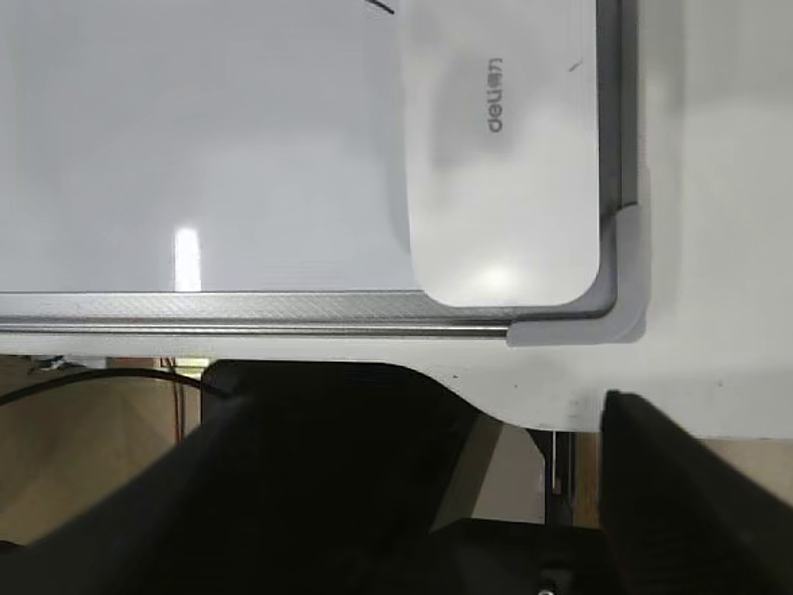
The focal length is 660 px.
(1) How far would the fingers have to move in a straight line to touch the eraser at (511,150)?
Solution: About 4.5in.
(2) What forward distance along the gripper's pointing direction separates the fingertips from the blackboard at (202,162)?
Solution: About 6.6in.
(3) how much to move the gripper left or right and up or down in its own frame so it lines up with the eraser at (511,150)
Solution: 1.1in right, 1.2in up.
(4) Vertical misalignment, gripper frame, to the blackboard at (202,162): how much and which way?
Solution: 0.5in up.
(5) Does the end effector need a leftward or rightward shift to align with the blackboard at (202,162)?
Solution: Left.
